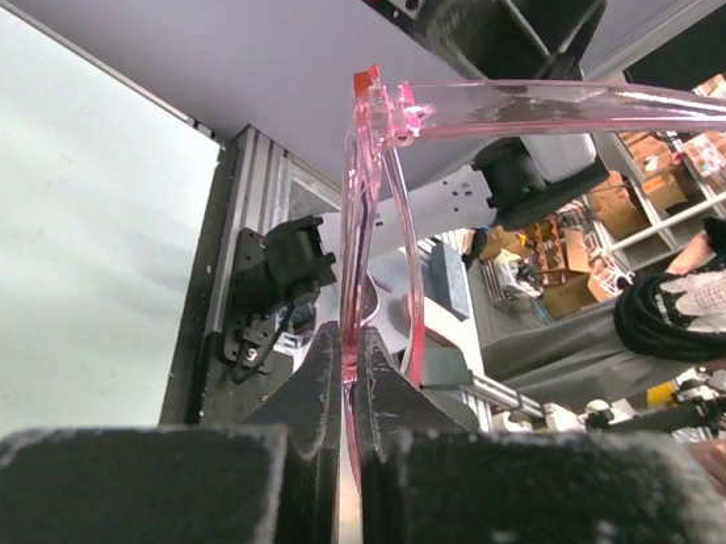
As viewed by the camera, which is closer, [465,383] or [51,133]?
[51,133]

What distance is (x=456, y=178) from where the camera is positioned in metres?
0.553

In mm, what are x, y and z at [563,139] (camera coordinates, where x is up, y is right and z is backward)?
(121, 183, -466)

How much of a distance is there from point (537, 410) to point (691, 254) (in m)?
1.011

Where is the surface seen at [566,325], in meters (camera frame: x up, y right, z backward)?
(-0.180, 0.694, -1.758)

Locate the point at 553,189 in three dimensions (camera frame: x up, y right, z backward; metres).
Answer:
(0.081, 0.188, -0.506)

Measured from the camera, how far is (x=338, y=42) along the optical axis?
0.726m

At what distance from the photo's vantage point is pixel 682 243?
3.690 m

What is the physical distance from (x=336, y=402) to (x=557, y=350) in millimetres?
1789

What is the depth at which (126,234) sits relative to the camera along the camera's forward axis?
1.885 ft

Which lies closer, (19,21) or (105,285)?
(105,285)

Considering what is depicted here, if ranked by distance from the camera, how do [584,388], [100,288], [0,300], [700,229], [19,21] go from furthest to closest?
[700,229], [584,388], [19,21], [100,288], [0,300]

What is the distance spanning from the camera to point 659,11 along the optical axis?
66.7cm

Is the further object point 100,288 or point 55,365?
point 100,288

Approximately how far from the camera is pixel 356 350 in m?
0.117

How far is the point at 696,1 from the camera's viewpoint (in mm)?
630

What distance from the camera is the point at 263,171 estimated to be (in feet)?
2.637

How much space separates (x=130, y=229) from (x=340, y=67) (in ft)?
1.274

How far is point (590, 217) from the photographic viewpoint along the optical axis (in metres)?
4.001

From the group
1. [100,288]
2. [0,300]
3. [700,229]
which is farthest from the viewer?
[700,229]

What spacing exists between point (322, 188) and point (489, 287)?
92.06 inches

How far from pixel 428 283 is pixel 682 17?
0.575 metres

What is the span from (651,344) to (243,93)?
133.9cm
